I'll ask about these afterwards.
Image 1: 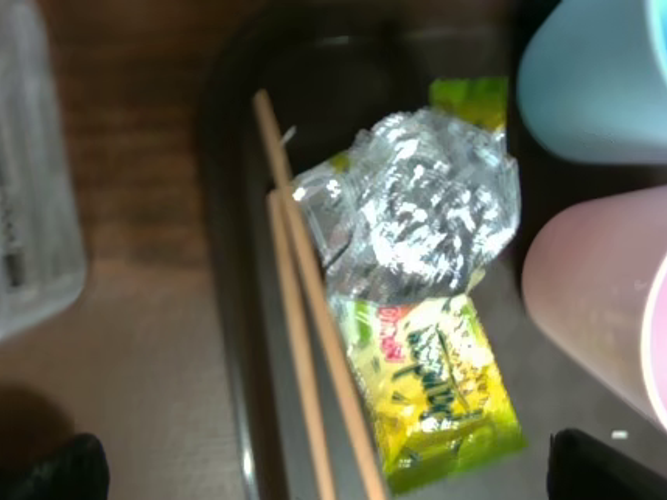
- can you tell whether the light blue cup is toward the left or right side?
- Right
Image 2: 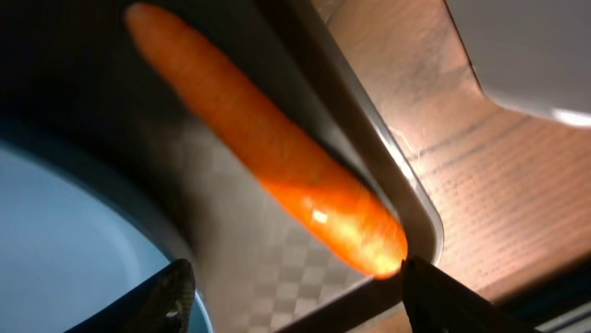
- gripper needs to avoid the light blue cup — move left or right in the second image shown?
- Right
